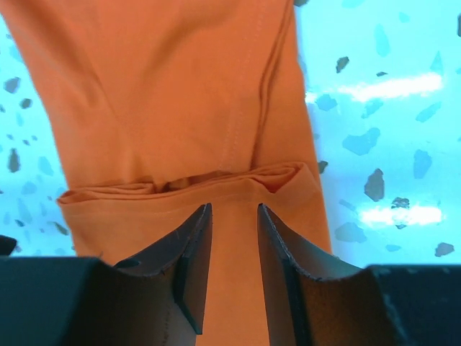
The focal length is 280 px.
Lateral offset direction of the orange t-shirt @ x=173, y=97 relative to the TCP: left or right?
Answer:
Left
What forward distance along the gripper's pointing direction separates the fingertips from the orange t-shirt? Don't use digits.
Answer:
Four inches
